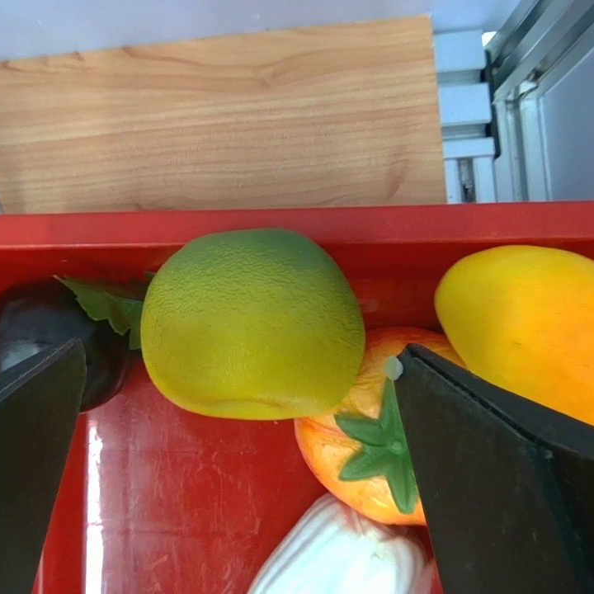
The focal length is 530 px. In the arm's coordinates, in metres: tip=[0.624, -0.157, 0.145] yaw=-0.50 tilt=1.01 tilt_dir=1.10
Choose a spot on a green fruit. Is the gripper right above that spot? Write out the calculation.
Green fruit: pixel (253, 328)
Where the gripper would land: (235, 356)
Gap right in the image ≈ 0.005 m
Gap up in the image ≈ 0.007 m
Image right, in the arm's axes = (cos(yaw), sin(yaw)) = (cos(-0.50), sin(-0.50)) = (0.878, -0.479)
Image up, in the arm's axes = (-sin(yaw), cos(yaw)) = (0.479, 0.878)
Move = gap right · image right + gap up · image up = 0.005 · (0.878, -0.479) + 0.007 · (0.479, 0.878) = (0.008, 0.004) m
Target = tip + move = (0.624, -0.157) + (0.008, 0.004) = (0.632, -0.153) m
Distance to move = √(0.008² + 0.004²) = 0.009 m
Lined up (within 0.02 m)? 0.009 < 0.02, so yes
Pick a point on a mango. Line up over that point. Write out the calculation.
Mango: pixel (561, 332)
Where the gripper would land: (235, 356)
Gap right in the image ≈ 0.094 m
Gap up in the image ≈ 0.005 m
Image right, in the arm's axes = (cos(yaw), sin(yaw)) = (cos(-0.50), sin(-0.50)) = (0.878, -0.479)
Image up, in the arm's axes = (-sin(yaw), cos(yaw)) = (0.479, 0.878)
Move = gap right · image right + gap up · image up = 0.094 · (0.878, -0.479) + 0.005 · (0.479, 0.878) = (0.085, -0.041) m
Target = tip + move = (0.624, -0.157) + (0.085, -0.041) = (0.709, -0.198) m
Distance to move = √(0.085² + (-0.041)²) = 0.094 m
Lined up before moving (within 0.02 m)? 0.094 ≥ 0.02, so no
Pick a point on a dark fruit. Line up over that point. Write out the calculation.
Dark fruit: pixel (36, 318)
Where the gripper would land: (235, 356)
Gap right in the image ≈ -0.084 m
Gap up in the image ≈ 0.017 m
Image right, in the arm's axes = (cos(yaw), sin(yaw)) = (cos(-0.50), sin(-0.50)) = (0.878, -0.479)
Image up, in the arm's axes = (-sin(yaw), cos(yaw)) = (0.479, 0.878)
Move = gap right · image right + gap up · image up = -0.084 · (0.878, -0.479) + 0.017 · (0.479, 0.878) = (-0.066, 0.055) m
Target = tip + move = (0.624, -0.157) + (-0.066, 0.055) = (0.558, -0.102) m
Distance to move = √((-0.066)² + 0.055²) = 0.086 m
Lined up before moving (within 0.02 m)? 0.086 ≥ 0.02, so no
